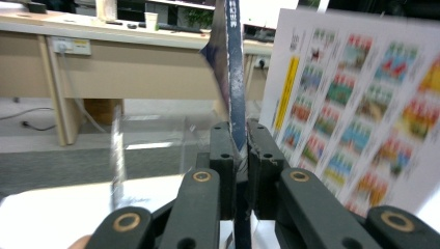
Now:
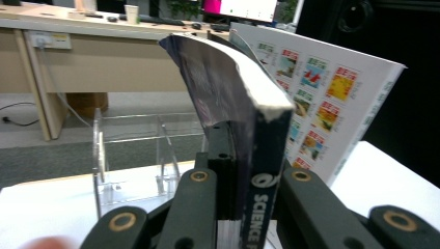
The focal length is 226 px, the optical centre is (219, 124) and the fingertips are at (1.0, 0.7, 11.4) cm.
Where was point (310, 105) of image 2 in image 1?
[390, 104]
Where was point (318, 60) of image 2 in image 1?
[404, 46]
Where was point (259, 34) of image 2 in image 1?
[317, 16]
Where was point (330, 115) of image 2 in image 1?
[424, 118]
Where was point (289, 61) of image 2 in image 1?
[357, 50]
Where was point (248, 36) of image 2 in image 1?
[301, 20]
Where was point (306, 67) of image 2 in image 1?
[385, 56]
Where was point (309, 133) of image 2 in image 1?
[387, 141]
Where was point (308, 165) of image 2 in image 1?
[385, 183]
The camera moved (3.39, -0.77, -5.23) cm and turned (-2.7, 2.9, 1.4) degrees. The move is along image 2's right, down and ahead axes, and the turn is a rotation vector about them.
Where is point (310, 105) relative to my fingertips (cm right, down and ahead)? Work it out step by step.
In image 1: (390, 104)
Lens distortion: small
Corrected for the turn = (390, 104) rotated by (2.7, -2.9, -1.4) degrees = (373, 90)
Shift in x = 373 - 310 = 63 px
Pixels from centre = 373 - 219 = 154 px
Depth = (focal length * move right - pixels from centre * move ahead) / shift = (226 * 3.39 - 154 * (-5.23)) / 63 = (766.14 - (-805.42)) / 63 = 1571.56 / 63 = 24.9 cm
Right of the camera = (x - centre x) * depth / focal length = (310 - 219) * 24.9 / 226 = 10.0 cm
Down from the camera = (y - centre y) * depth / focal length = (105 - 124) * 24.9 / 226 = -2.1 cm
Offset = (right, down, depth) - fingertips = (10.0, -2.1, 24.9) - (1.0, 0.7, 11.4) = (9.0, -2.8, 13.5) cm
Between the fingers? no
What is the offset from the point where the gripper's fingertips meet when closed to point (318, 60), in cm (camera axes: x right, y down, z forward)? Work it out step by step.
In image 1: (404, 46)
Lens distortion: small
Corrected for the turn = (404, 46) rotated by (2.7, -2.9, -1.4) degrees = (387, 33)
Shift in x = 387 - 318 = 69 px
Pixels from centre = 387 - 219 = 168 px
Depth = (focal length * move right - pixels from centre * move ahead) / shift = (226 * 3.39 - 168 * (-5.23)) / 69 = (766.14 - (-878.64)) / 69 = 1644.78 / 69 = 23.8 cm
Right of the camera = (x - centre x) * depth / focal length = (318 - 219) * 23.8 / 226 = 10.4 cm
Down from the camera = (y - centre y) * depth / focal length = (60 - 124) * 23.8 / 226 = -6.7 cm
Offset = (right, down, depth) - fingertips = (10.4, -6.7, 23.8) - (1.0, 0.7, 11.4) = (9.4, -7.4, 12.4) cm
Between the fingers? no
